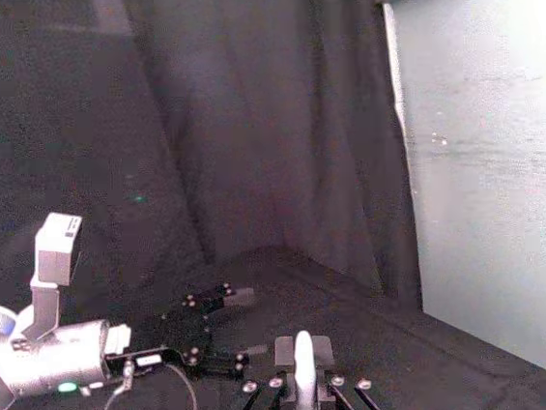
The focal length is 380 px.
Query: Is distance camera to pixel [15, 27] smaller than 100 cm?
Result: Yes.
Query: distance pixel [235, 165] and pixel [15, 27]
Result: Around 46.1 cm.
Query: What depth does the camera see pixel [28, 103] at?
Result: Around 67.5 cm.
Query: What depth would a depth sensor at the camera report for pixel [229, 134]?
Result: Around 82.5 cm.
